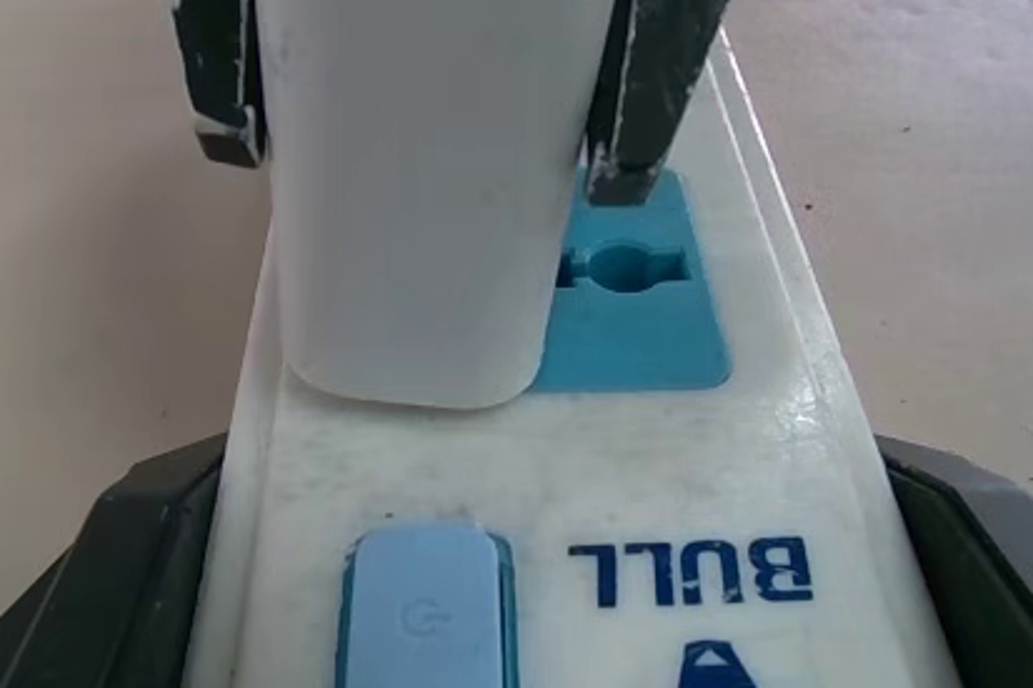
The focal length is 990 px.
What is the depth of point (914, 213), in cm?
15.8
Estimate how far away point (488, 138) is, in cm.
6.8
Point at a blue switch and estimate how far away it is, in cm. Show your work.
Position in the image: (431, 646)
Opposite edges: (341, 649), (503, 649)
Apparent span = 503 - 341 = 162 px
Actual span: about 1.2 cm
Depth = focal length * actual span / apparent span = 990 * 1.2 / 162 = 7.3 cm
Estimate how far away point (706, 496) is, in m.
0.085
